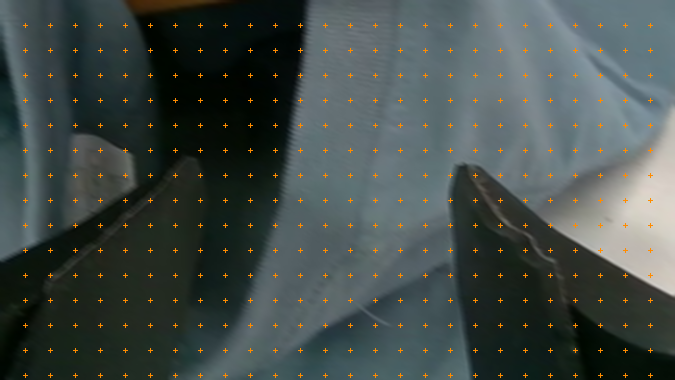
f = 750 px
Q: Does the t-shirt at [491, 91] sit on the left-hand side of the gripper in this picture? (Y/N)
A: N.
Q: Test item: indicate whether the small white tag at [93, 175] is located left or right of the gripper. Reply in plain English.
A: I'm going with left.
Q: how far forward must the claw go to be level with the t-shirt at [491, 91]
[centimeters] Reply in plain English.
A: About 3.5 centimetres.
